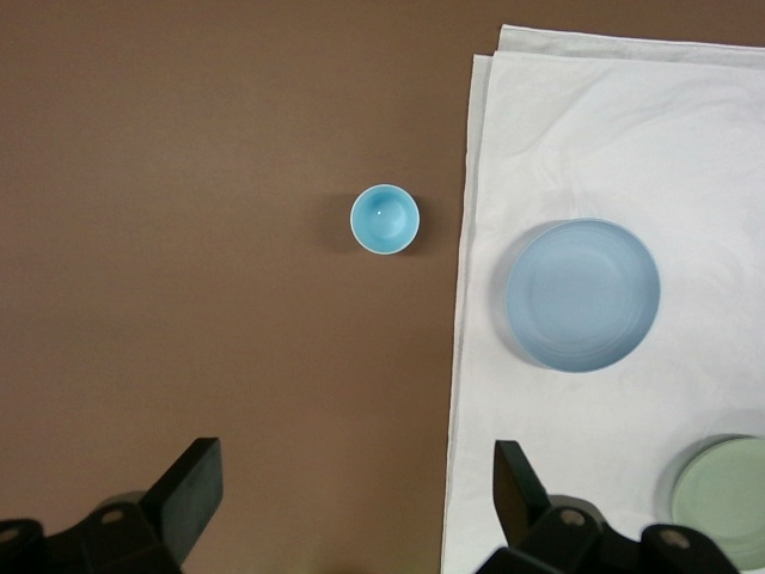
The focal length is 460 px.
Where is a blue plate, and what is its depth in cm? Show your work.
Pixel: (582, 295)
Opposite edges: (490, 295), (659, 295)
Size in pixels = 659 − 490 = 169 px
Physical size ≈ 21.4 cm
Depth = focal length × physical size / size in pixels = 460 × 21.4 / 169 = 58.2 cm
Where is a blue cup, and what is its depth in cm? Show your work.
Pixel: (383, 218)
Opposite edges: (385, 184), (385, 255)
Size in pixels = 255 − 184 = 71 px
Physical size ≈ 8.6 cm
Depth = focal length × physical size / size in pixels = 460 × 8.6 / 71 = 55.7 cm
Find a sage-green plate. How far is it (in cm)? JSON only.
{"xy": [723, 500], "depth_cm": 64.7}
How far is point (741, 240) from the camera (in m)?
0.591
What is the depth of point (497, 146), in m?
0.576
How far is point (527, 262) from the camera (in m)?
0.591
